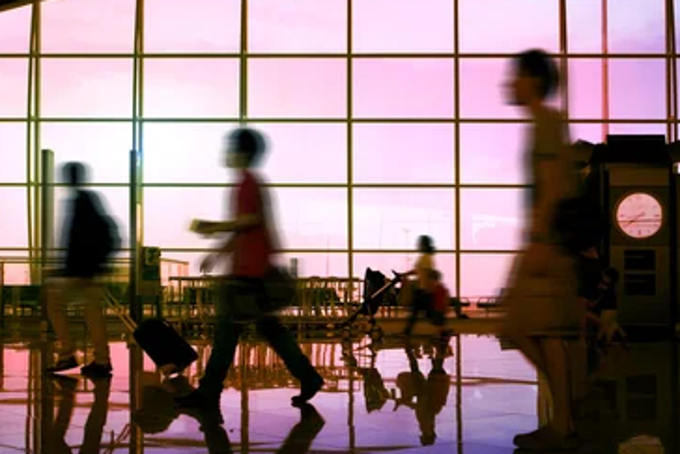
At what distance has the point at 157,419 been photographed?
5.37 m

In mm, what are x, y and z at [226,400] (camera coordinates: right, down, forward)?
(-711, 1097, 6363)

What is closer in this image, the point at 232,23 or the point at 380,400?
the point at 380,400

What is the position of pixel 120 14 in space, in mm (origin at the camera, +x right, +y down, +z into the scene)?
(-5451, -5301, 25251)

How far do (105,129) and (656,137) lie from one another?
14917 mm

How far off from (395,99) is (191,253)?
602 centimetres

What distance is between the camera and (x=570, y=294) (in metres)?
4.21

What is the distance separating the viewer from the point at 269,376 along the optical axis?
325 inches

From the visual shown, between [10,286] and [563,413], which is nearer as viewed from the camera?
[563,413]

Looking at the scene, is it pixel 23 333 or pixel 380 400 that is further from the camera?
pixel 23 333

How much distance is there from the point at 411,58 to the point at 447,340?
37.0ft

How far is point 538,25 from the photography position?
2431 cm

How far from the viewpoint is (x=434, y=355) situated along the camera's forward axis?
10.9 m

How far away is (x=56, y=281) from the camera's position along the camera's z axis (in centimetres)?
832

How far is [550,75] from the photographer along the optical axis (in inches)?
168

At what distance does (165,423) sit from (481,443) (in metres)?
1.70

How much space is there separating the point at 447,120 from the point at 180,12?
23.4 ft

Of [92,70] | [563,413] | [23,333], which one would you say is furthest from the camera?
[92,70]

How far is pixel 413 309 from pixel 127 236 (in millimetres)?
10194

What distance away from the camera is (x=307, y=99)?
23.9 meters

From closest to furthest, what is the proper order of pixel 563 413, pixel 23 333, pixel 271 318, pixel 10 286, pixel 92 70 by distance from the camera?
1. pixel 563 413
2. pixel 271 318
3. pixel 23 333
4. pixel 10 286
5. pixel 92 70

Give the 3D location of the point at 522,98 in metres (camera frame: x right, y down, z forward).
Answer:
(0.78, -0.55, 4.26)

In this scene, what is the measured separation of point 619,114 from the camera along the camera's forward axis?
77.4ft
